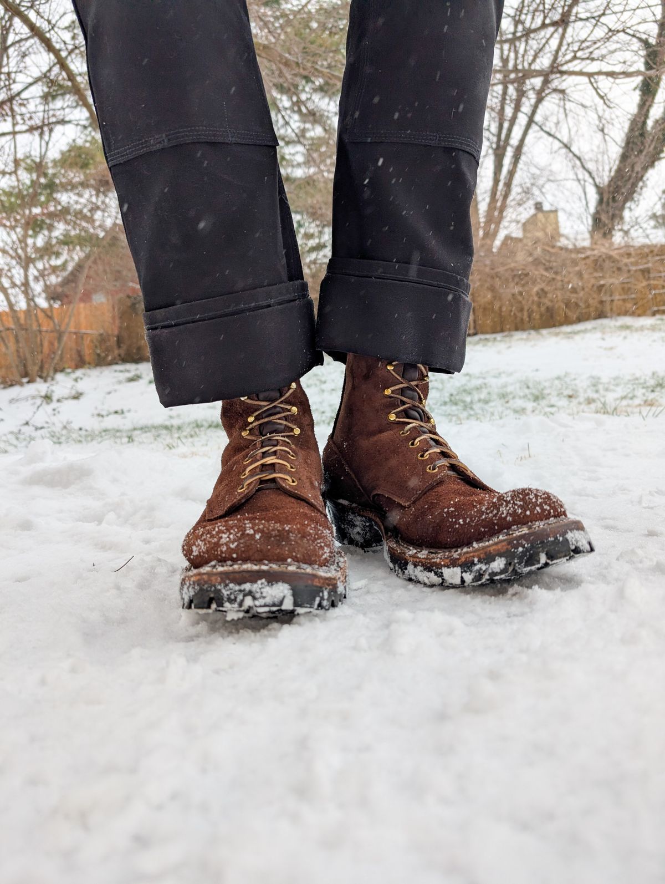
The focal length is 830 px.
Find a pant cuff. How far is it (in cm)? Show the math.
Pixel: (231, 344)
Edge pixels: (152, 363), (312, 323)
Apparent size = sqrt((312 - 152)^2 + (363 - 323)^2) = 165 px
Real size: about 12.7 cm
Depth = focal length * real size / apparent size = 830 * 12.7 / 165 = 63.9 cm
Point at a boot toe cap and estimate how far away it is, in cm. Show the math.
Pixel: (476, 516)
Edge pixels: (398, 529), (562, 504)
Apparent size = sqrt((562 - 398)^2 + (529 - 504)^2) = 166 px
Real size: about 12.0 cm
Depth = focal length * real size / apparent size = 830 * 12.0 / 166 = 60.0 cm
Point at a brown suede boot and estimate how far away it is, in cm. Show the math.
Pixel: (429, 491)
Edge pixels: (336, 419), (532, 570)
Apparent size = sqrt((532 - 336)^2 + (570 - 419)^2) = 247 px
Real size: about 19.5 cm
Depth = focal length * real size / apparent size = 830 * 19.5 / 247 = 65.5 cm
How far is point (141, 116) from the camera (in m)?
0.599
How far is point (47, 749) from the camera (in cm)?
43.2
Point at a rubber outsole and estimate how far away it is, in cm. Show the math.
Pixel: (465, 559)
Edge pixels: (337, 540), (592, 550)
Apparent size = sqrt((592 - 337)^2 + (550 - 540)^2) = 255 px
Real size: about 17.7 cm
Depth = focal length * real size / apparent size = 830 * 17.7 / 255 = 57.6 cm
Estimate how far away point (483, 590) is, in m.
0.587
